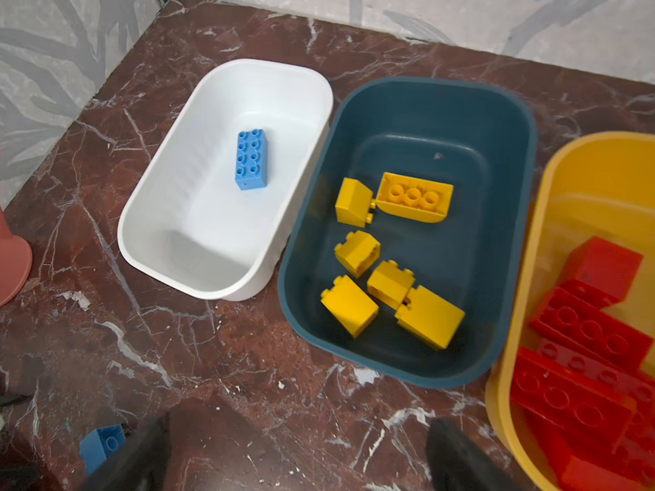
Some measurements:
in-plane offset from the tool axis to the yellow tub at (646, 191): Right: 28.9 cm, then up: 2.1 cm
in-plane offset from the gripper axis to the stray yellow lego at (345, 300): Right: 4.8 cm, then down: 6.2 cm
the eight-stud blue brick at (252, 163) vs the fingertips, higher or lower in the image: Higher
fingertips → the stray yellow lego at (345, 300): 17.5 cm
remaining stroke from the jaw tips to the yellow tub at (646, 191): 17.8 cm
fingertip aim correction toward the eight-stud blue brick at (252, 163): Left: 4.3 cm, then up: 2.0 cm
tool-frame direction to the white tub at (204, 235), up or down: Down
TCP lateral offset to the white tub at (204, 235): Left: 10.0 cm
